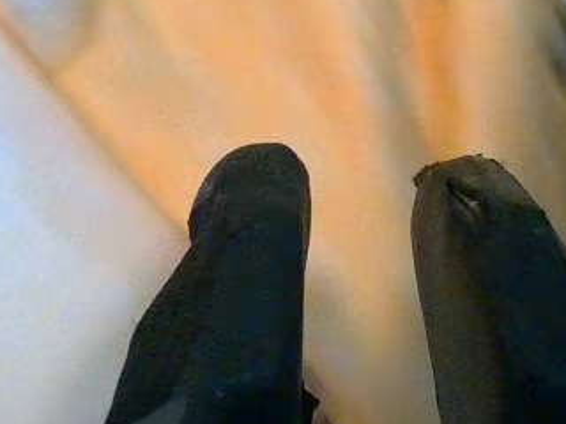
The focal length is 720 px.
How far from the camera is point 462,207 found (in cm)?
8.0

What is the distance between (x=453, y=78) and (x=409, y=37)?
0.021 metres

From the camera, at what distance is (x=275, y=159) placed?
0.091 metres

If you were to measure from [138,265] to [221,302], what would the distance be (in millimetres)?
138

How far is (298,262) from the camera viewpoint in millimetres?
75

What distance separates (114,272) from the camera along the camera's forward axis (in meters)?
0.202

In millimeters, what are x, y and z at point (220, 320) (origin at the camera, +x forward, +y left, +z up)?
(66, 6, -10)

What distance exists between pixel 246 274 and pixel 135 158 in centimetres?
14.0

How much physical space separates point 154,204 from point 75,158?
27mm

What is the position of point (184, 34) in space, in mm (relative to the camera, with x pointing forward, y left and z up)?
(217, 30, 55)

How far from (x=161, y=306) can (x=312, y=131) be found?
0.452 ft

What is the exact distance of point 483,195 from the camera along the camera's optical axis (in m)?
0.081

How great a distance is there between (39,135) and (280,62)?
0.242 ft

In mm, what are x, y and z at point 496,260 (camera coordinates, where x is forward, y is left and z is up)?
(72, -21, -5)

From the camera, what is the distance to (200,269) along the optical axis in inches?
2.85

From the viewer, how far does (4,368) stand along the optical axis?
193mm

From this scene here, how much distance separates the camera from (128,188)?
20.6cm

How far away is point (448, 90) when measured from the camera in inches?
9.56
